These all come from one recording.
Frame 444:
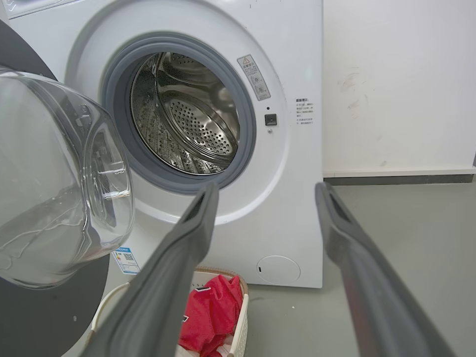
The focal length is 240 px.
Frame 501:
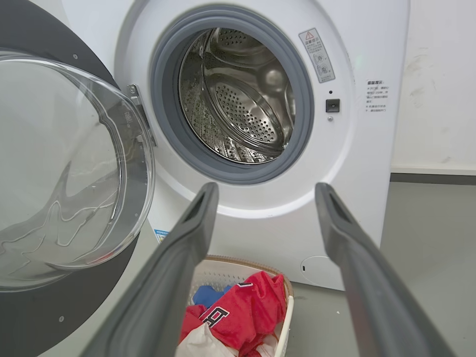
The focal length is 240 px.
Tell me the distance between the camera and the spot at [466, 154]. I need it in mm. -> Approx. 836 mm.
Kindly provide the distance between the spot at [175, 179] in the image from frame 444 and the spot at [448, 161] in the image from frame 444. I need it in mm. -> Approx. 1103 mm.
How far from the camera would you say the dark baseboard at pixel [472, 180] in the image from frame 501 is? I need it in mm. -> Approx. 864 mm.
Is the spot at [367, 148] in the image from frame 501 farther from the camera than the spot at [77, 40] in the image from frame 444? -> No.
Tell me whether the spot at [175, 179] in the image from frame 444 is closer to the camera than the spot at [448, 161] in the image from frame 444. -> Yes.
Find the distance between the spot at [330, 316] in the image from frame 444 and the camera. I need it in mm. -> Approx. 599 mm.
